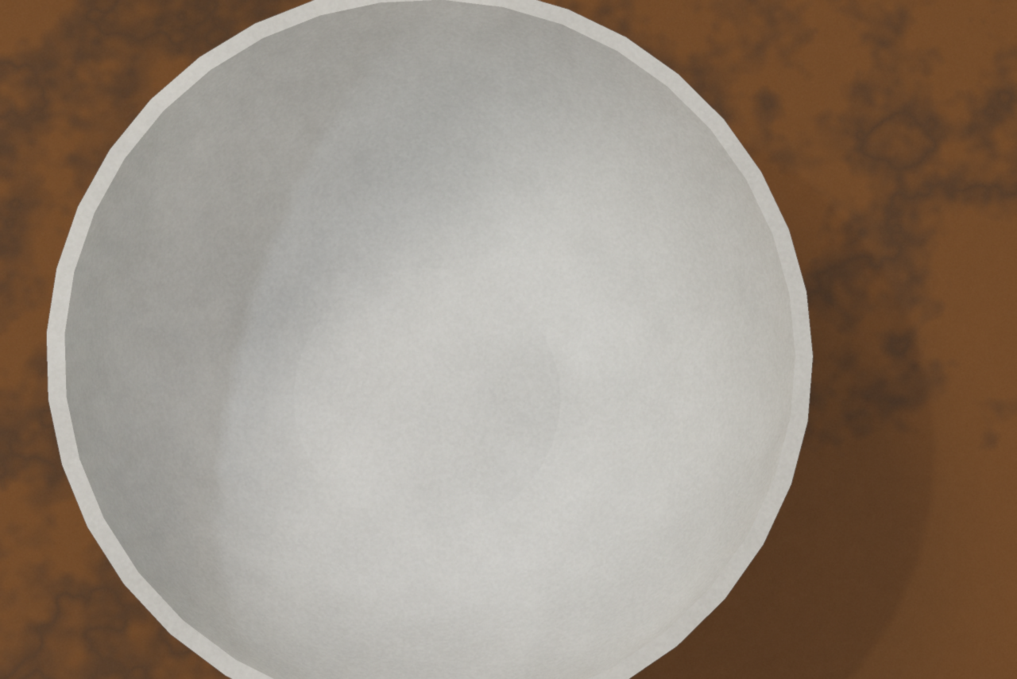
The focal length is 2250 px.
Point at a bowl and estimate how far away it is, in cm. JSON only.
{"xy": [429, 349], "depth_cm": 43.2}
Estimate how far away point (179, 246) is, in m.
0.41
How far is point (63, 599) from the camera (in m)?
0.42
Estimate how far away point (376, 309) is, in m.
0.43
